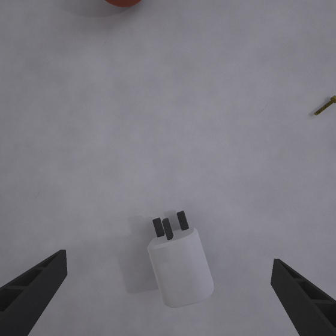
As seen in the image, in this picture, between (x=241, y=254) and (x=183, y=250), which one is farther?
(x=241, y=254)

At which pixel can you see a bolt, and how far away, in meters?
(327, 105), 0.181 meters

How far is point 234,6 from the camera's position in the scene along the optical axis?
0.650ft

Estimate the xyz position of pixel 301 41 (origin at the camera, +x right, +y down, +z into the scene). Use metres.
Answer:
(0.114, -0.108, 0.189)

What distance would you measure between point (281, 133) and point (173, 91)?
10.2 cm

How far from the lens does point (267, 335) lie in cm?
18.6

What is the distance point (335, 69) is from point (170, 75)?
138mm

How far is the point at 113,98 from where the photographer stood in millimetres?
212

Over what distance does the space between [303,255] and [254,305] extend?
5.9 cm

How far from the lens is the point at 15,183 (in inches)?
8.85

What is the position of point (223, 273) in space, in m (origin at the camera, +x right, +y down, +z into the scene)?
(0.049, 0.092, 0.193)

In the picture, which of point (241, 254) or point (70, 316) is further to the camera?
point (70, 316)

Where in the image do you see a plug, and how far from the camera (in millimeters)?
(179, 264), 162 millimeters

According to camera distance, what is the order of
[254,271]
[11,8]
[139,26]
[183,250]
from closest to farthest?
[183,250] < [254,271] < [139,26] < [11,8]

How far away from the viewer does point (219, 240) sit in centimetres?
19.4

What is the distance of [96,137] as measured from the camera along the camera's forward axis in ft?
0.700

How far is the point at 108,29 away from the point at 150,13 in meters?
0.043

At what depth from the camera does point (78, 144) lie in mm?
216

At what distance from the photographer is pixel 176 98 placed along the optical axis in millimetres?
203
